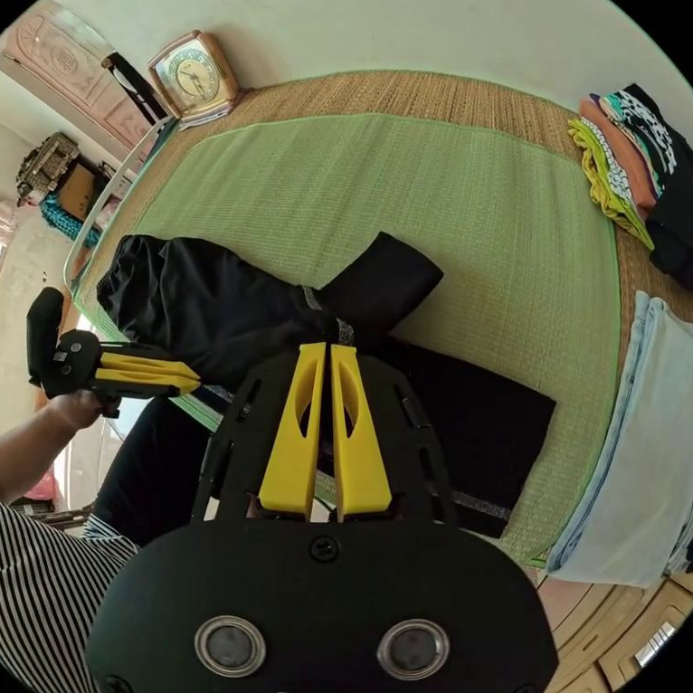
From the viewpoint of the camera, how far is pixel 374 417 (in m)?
0.082

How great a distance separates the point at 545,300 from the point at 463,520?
0.816 feet

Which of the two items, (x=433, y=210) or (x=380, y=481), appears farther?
(x=433, y=210)

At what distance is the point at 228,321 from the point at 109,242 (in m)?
0.667

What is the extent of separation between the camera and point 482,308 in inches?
9.94

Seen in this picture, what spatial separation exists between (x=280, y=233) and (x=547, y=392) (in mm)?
393

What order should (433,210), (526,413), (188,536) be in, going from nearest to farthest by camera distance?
(188,536) < (526,413) < (433,210)

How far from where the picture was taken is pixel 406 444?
0.074 meters

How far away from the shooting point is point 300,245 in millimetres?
326

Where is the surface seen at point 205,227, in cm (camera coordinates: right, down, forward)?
(-25.3, -22.1, 38.9)

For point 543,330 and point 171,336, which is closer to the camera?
point 543,330

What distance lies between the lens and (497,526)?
191 millimetres

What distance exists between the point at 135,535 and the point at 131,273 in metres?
0.454

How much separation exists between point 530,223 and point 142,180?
101.1cm

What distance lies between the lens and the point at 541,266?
0.801 ft

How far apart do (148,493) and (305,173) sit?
1.795ft

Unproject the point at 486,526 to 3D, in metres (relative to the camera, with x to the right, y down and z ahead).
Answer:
(0.146, 0.178, 0.195)

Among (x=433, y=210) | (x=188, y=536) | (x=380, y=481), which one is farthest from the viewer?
(x=433, y=210)

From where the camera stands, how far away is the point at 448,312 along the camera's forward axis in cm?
26.1

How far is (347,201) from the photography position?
1.066ft

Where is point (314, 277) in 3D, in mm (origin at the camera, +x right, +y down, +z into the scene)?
(-40, -88, 311)

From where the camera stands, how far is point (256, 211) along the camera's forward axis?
366 mm
